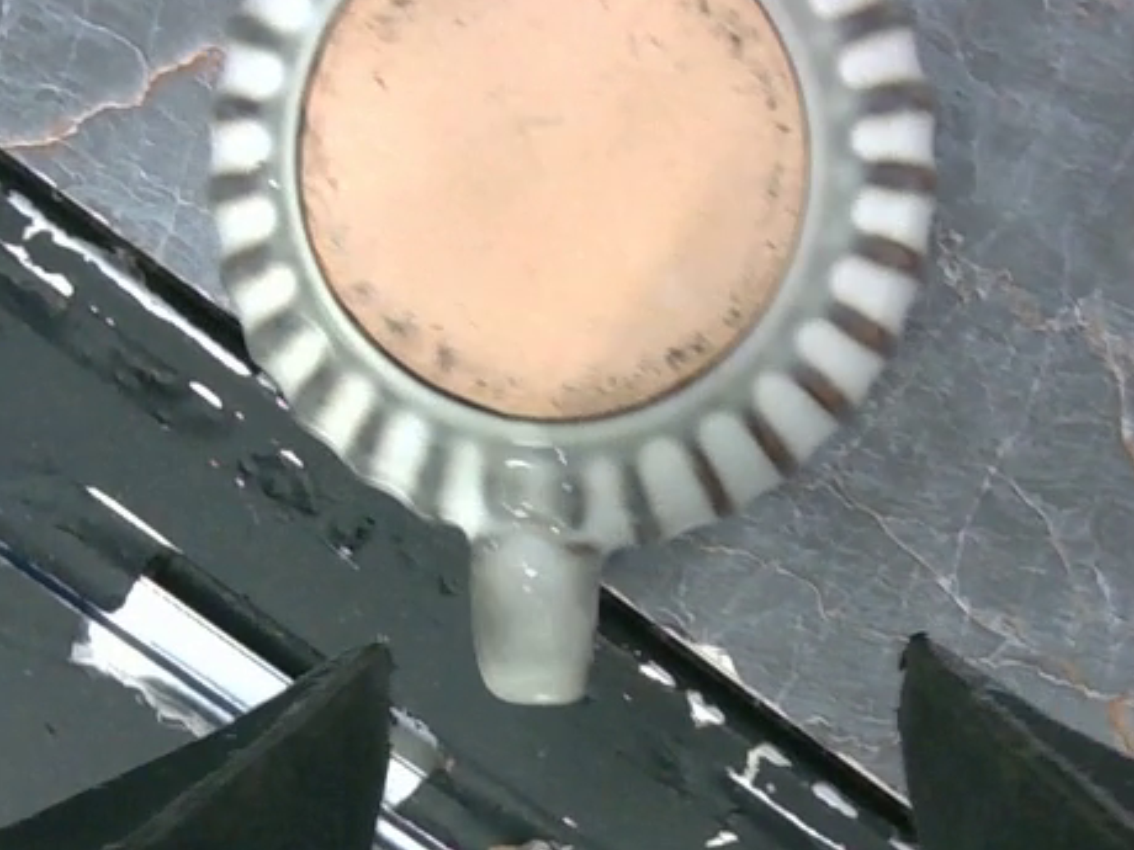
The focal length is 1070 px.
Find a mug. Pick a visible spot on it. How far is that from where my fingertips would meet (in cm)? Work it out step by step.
Where the fingertips would meet: at (644, 668), depth ≈ 15.0 cm
Mug: at (578, 156), depth ≈ 12.2 cm
Forward = object depth − fingertip depth = 12.2 − 15.0 = -2.8 cm
Right of the fingertips ≈ -0.7 cm
Down from the fingertips ≈ -6.2 cm
Total distance = √(forward² + right² + down²) = √((-2.8)² + (-0.7)² + (-6.2)²) = 6.8 cm
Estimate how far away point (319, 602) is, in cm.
21.4
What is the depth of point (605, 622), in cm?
21.4
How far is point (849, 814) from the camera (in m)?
0.223
